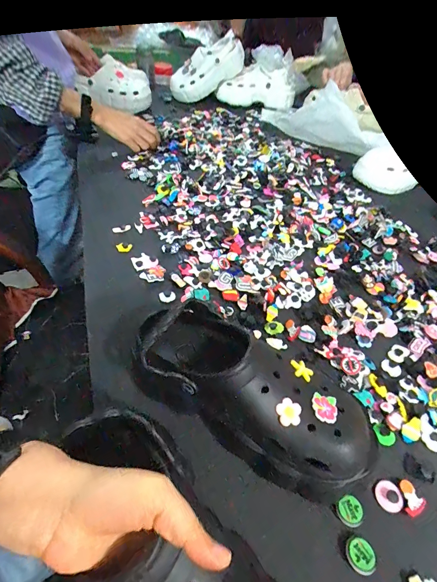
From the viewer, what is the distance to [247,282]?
0.509 metres

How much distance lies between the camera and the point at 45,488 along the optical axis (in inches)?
7.82

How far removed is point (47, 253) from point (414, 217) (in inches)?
41.78

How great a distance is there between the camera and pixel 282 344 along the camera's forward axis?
43.4 cm

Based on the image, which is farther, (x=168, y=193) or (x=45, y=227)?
(x=45, y=227)

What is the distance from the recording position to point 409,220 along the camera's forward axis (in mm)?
684

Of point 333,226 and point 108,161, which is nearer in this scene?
point 333,226

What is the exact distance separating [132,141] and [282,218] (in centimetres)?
44.2

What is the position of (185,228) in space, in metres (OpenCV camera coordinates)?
(-0.062, -0.118, 0.593)

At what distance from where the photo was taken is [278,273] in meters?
0.534

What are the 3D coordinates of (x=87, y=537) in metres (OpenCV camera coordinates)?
(-0.081, 0.154, 0.197)

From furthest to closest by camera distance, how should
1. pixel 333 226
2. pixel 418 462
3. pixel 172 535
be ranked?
1. pixel 333 226
2. pixel 418 462
3. pixel 172 535

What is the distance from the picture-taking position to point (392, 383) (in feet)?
1.334

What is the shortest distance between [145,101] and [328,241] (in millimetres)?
788

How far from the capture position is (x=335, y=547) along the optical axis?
0.950 feet

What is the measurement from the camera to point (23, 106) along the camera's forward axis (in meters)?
0.648

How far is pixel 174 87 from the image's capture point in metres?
1.072

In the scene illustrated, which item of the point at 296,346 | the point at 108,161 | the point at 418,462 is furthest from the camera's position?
the point at 108,161

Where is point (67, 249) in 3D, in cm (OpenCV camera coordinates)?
(-50.2, -13.7, 104.6)

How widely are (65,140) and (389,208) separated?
2.585ft

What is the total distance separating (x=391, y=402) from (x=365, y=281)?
215mm

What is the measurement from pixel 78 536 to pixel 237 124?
102.8 centimetres

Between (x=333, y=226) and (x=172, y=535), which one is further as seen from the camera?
(x=333, y=226)
